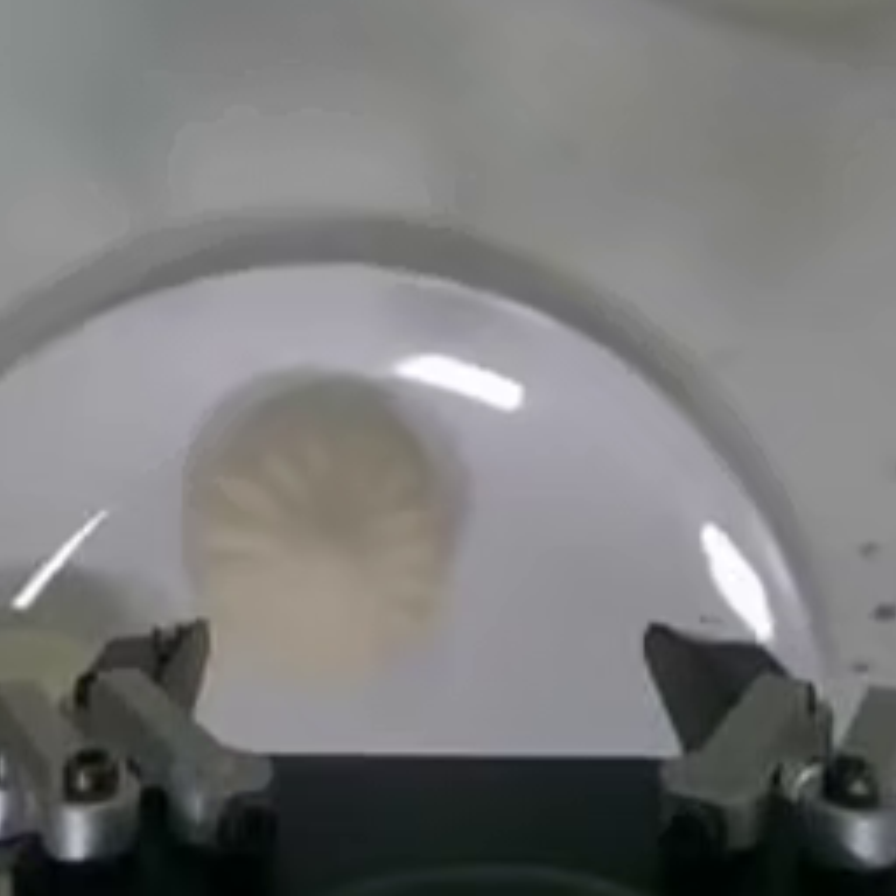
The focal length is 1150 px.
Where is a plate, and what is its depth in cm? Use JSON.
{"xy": [649, 484], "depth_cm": 36.9}
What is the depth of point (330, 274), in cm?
35.3
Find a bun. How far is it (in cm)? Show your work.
Position in the image: (327, 516)
Edge pixels: (318, 379), (318, 677)
Apparent span = 677 - 379 = 298 px
Actual span ≈ 9.4 cm
Distance from the camera = focal length · actual span / apparent span = 1150 · 9.4 / 298 = 36.3 cm
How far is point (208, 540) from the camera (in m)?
0.36
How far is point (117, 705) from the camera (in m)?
0.17
